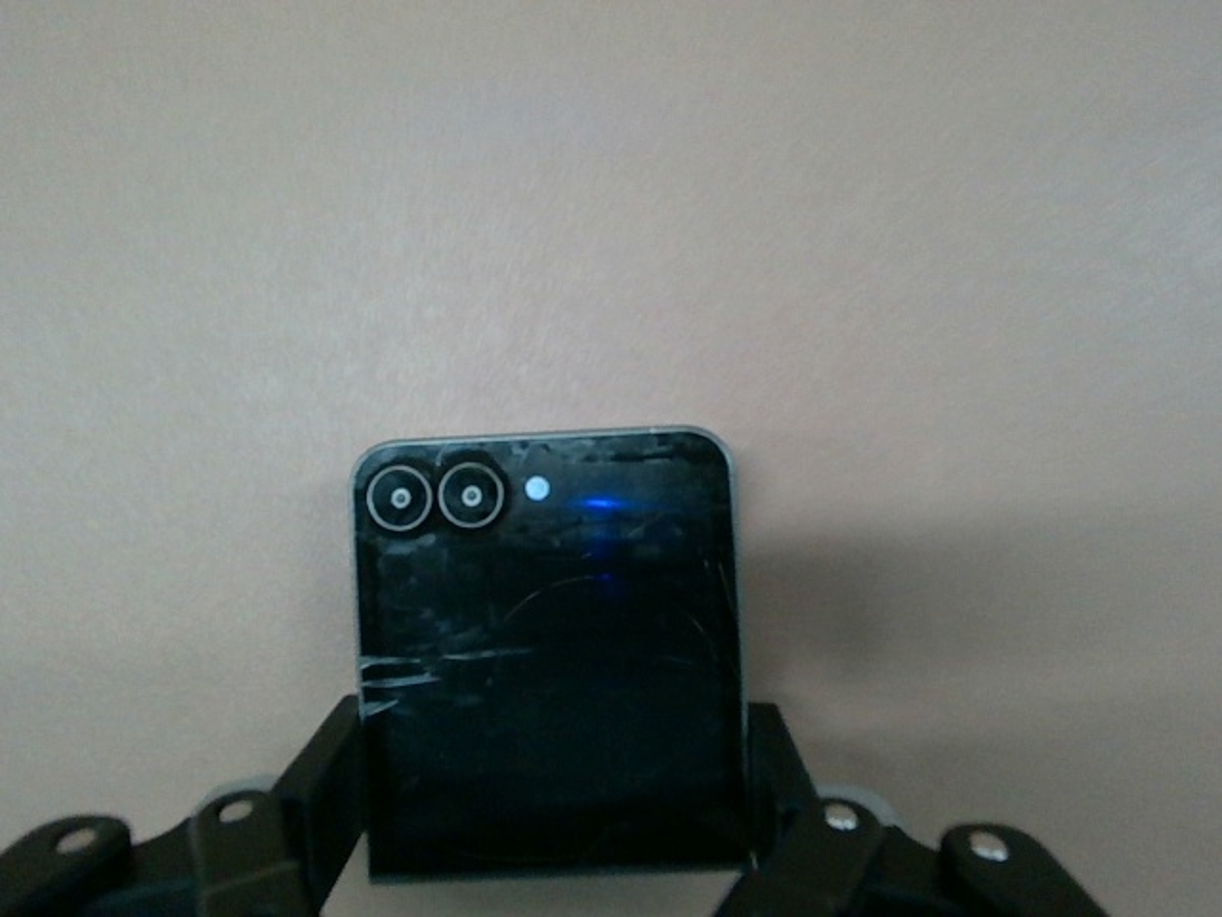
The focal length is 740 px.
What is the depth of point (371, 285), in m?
0.163
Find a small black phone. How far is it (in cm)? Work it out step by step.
Pixel: (554, 707)
Opposite edges: (542, 434), (559, 871)
Size in pixels = √((559 - 542)² + (871 - 434)²) = 437 px
True size ≈ 8.0 cm
Depth = focal length · true size / size in pixels = 740 · 8.0 / 437 = 13.5 cm
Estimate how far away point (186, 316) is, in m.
0.163
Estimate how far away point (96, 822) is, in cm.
10.7
